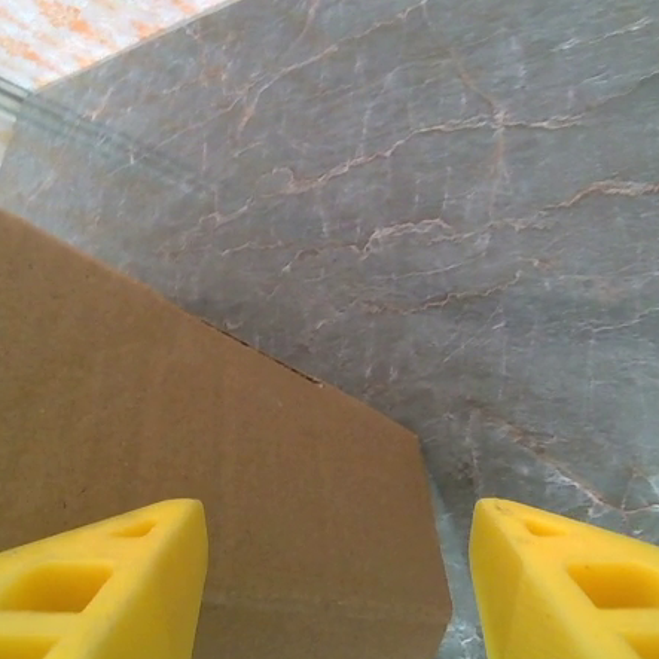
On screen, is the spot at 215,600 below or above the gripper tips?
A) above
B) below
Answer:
B
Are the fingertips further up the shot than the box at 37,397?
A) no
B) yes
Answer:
A
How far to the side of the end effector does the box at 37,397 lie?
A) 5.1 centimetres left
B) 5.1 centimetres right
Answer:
A
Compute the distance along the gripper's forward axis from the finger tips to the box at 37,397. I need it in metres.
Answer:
0.013 metres
